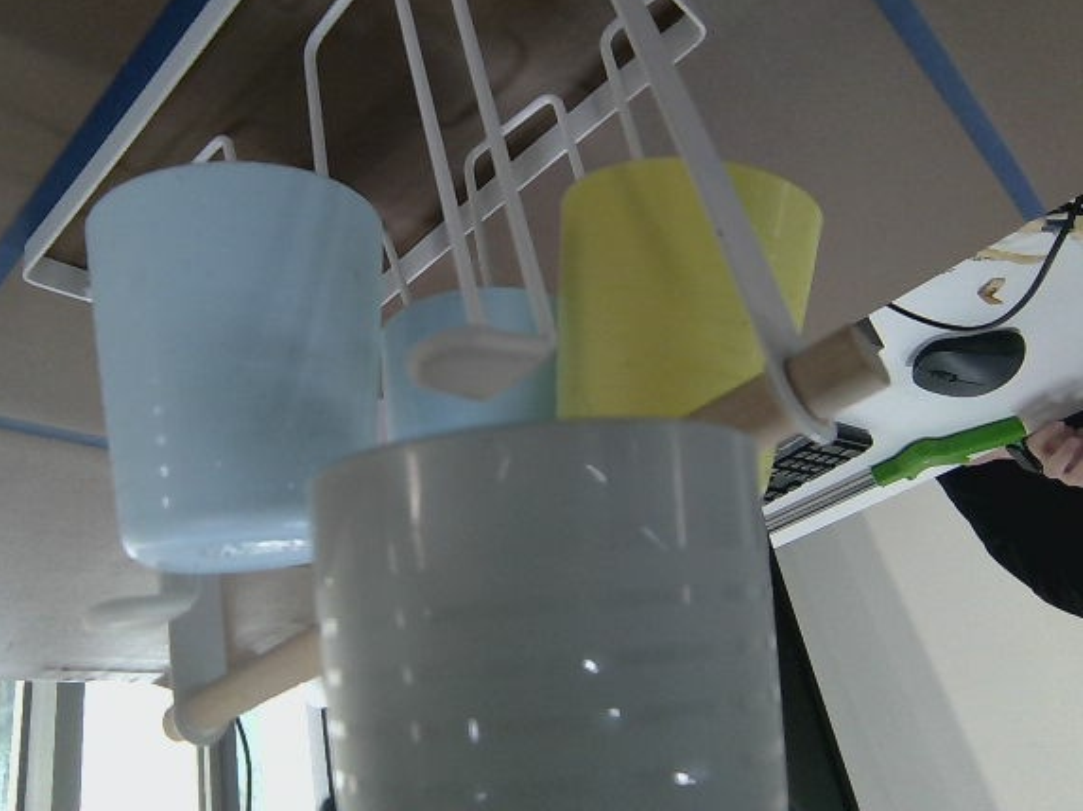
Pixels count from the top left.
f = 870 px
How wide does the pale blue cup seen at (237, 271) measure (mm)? 64
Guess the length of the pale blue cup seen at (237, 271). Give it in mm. 96
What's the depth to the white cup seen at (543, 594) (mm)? 107
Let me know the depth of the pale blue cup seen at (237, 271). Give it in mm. 192
